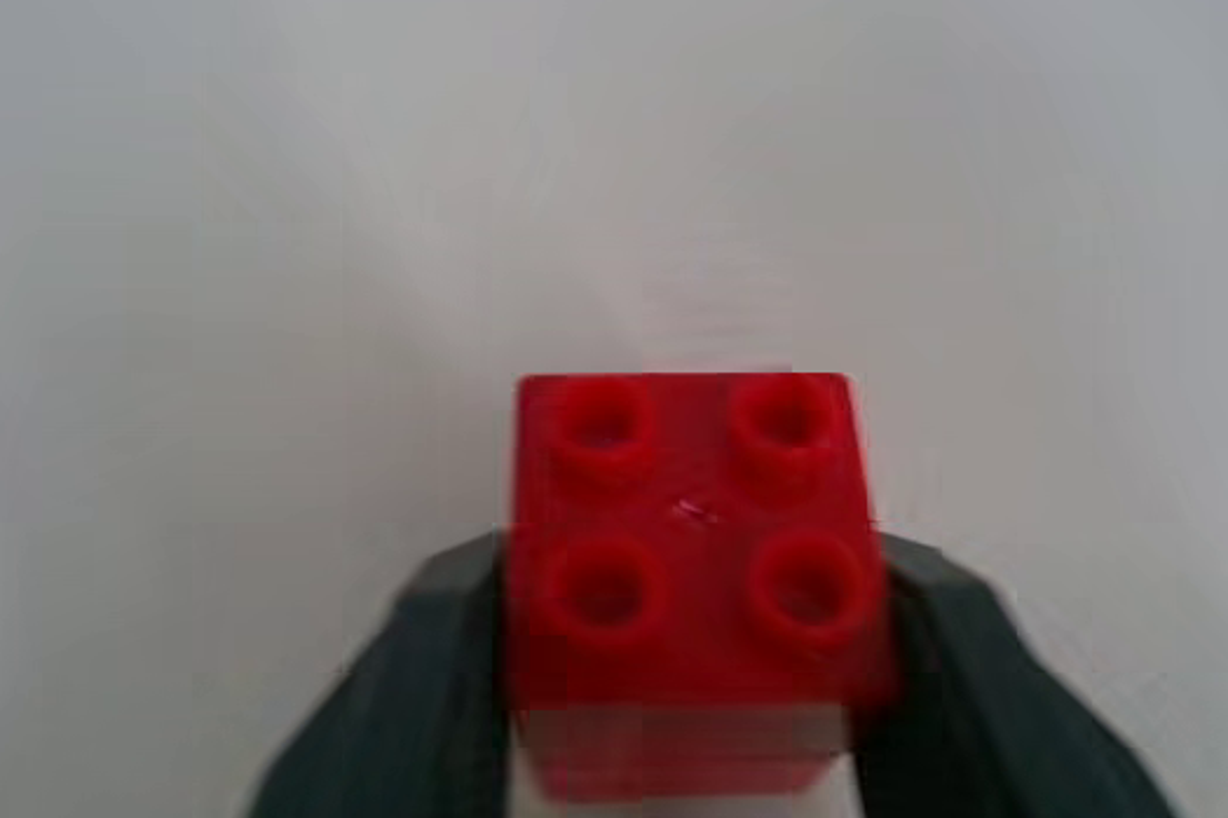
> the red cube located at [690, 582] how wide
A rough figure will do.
That'd be about 0.03 meters.
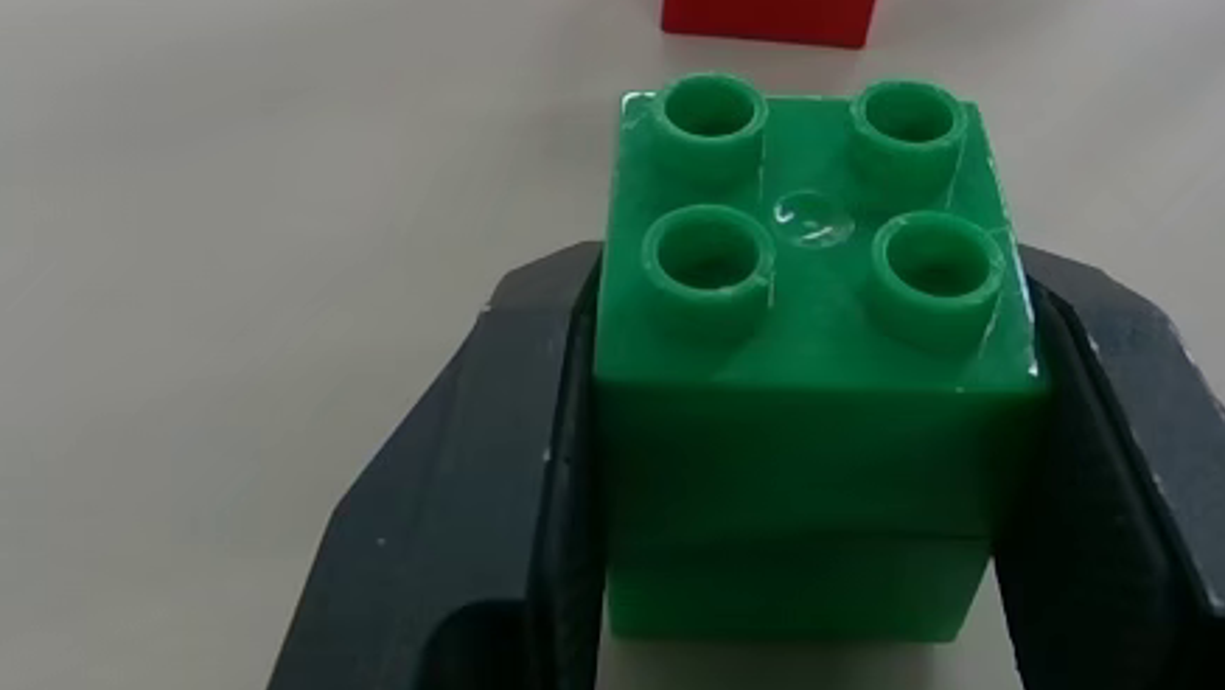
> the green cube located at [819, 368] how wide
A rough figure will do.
That'd be about 0.03 meters.
